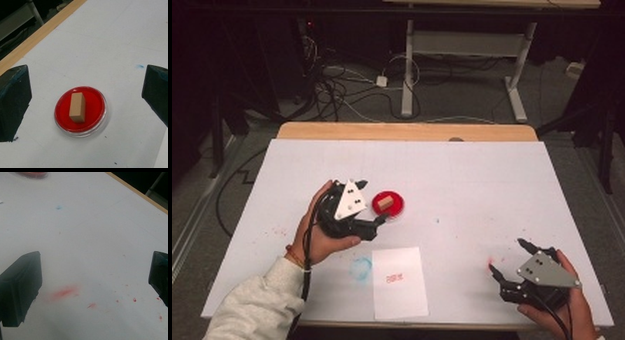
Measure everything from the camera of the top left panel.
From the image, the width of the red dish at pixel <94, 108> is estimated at 7.6 centimetres.
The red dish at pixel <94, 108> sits 21.6 centimetres from the camera.
